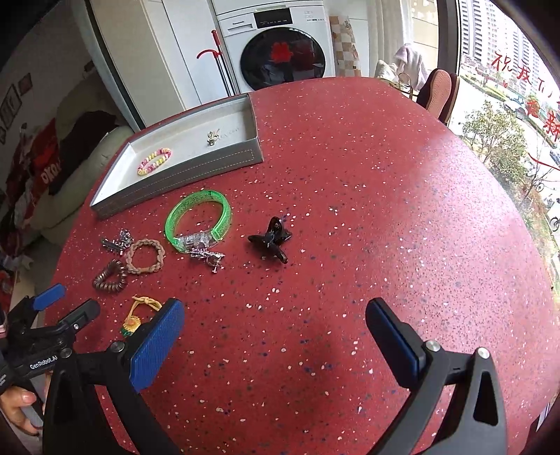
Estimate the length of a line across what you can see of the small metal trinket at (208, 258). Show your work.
True span ≈ 3.1 cm
Endpoints: (189, 251), (221, 264)
Span in the image = √((221 − 189)² + (264 − 251)²) = 35 px
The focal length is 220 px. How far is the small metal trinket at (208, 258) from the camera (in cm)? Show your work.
Distance from the camera = focal length × true span / span in the image = 220 × 3.1 / 35 = 19.5 cm
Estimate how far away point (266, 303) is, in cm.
16.0
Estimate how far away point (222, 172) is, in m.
0.258
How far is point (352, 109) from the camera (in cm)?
31.1
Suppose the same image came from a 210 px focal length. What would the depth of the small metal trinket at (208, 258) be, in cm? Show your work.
Distance from the camera = focal length × true span / span in the image = 210 × 3.1 / 35 = 18.6 cm
